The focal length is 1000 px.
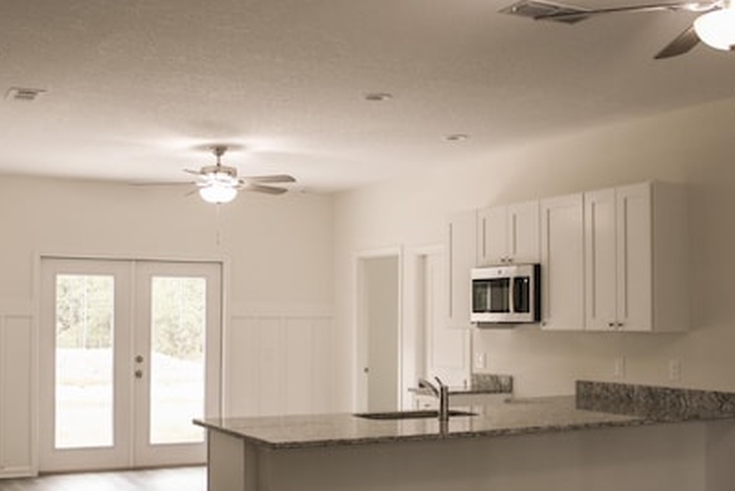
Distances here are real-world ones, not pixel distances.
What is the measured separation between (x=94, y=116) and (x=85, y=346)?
10.8ft

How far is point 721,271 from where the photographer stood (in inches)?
223

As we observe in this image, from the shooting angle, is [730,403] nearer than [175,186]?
Yes

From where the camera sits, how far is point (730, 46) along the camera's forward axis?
10.5 feet

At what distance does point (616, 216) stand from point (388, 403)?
4.10 meters

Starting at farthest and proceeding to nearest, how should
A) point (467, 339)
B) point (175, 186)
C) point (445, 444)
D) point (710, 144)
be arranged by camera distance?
point (175, 186) → point (467, 339) → point (710, 144) → point (445, 444)

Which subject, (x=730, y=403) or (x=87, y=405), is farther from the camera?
(x=87, y=405)

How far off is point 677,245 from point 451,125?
5.13ft

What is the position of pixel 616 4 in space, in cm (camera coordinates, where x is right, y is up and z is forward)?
(98, 94, 402)

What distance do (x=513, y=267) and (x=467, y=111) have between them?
45.0 inches

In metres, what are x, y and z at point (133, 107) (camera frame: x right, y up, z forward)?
(-1.35, 0.79, 5.77)

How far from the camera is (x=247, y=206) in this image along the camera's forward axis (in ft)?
31.2

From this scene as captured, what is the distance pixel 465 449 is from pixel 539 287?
1757 mm

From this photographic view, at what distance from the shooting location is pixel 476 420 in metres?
5.15

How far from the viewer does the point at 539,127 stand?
21.2 ft

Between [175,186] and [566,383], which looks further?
[175,186]

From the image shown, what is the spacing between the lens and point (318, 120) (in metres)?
6.19

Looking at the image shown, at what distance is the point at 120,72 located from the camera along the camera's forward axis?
499 centimetres

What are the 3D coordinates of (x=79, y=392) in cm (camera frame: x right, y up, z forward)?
(-254, -130, 872)

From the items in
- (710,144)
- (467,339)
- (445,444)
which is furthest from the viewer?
(467,339)

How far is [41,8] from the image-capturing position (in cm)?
397

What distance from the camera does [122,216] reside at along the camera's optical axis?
8929 millimetres

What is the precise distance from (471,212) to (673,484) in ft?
7.72
